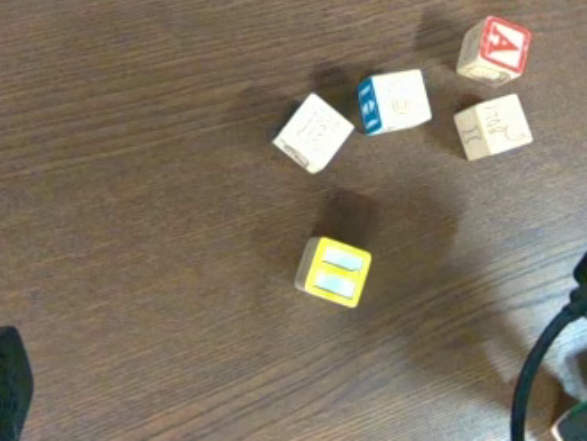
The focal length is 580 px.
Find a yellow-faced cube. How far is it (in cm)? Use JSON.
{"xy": [334, 266], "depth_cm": 30.7}
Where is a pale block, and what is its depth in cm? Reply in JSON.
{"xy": [309, 140], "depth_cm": 31.5}
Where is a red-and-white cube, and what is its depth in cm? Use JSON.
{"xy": [496, 41], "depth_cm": 35.1}
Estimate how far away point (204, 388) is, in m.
0.311
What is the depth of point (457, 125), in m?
0.366
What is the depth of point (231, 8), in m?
0.350
